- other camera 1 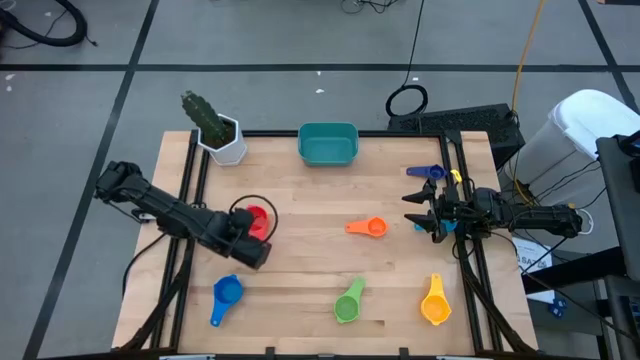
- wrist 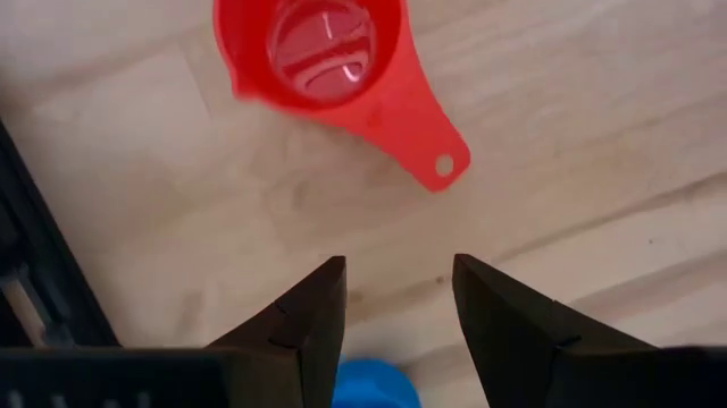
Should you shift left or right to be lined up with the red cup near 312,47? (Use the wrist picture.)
left
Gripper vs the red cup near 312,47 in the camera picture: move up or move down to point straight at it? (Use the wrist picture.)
up
